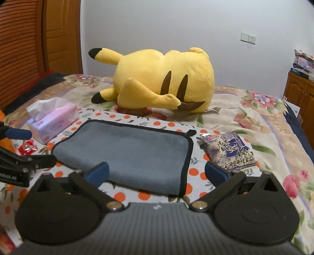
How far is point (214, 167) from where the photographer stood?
0.363ft

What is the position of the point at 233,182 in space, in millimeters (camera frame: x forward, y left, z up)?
(72, -44, -31)

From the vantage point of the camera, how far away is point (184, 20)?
3.750ft

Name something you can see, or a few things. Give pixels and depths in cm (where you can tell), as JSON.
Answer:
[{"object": "large yellow plush toy", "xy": [161, 82], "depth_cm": 47.3}, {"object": "small red wrapper", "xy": [27, 148]}, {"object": "purple snack packet", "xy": [229, 153], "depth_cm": 28.4}]

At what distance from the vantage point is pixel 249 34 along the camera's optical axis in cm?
101.7

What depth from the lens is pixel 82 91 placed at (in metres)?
0.69

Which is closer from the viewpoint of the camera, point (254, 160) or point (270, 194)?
point (270, 194)

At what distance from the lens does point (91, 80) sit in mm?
817

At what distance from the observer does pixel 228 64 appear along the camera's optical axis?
4.156 ft

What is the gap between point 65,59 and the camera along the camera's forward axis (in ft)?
4.36

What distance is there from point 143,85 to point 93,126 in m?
0.19

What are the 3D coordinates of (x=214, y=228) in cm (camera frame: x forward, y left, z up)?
(4.0, -2.0, -3.6)

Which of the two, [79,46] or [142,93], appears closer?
[142,93]

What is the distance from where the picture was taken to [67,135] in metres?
0.36

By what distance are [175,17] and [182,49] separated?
36.4 cm

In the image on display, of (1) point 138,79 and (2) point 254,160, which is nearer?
(2) point 254,160

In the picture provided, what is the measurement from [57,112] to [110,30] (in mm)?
1506

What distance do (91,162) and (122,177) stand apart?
7.1 centimetres
